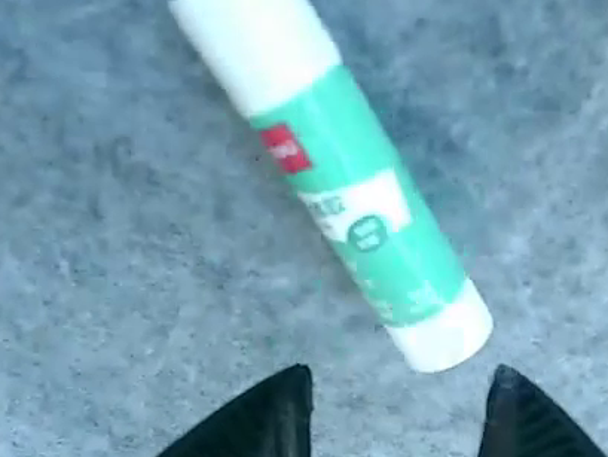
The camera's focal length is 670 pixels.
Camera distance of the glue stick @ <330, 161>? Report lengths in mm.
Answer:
116 millimetres
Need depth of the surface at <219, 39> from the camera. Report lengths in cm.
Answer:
11.0 centimetres
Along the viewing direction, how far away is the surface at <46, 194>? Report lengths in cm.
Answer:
15.5 centimetres
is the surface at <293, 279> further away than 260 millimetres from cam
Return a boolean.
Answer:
false
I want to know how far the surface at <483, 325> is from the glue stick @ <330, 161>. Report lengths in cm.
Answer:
4.9 centimetres
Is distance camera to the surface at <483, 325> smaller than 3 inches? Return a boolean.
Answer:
false
